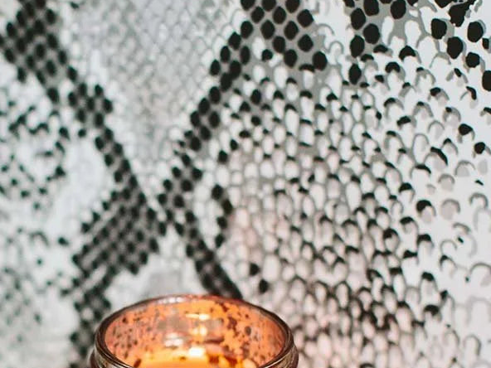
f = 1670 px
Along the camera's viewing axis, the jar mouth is 55.2 cm out.
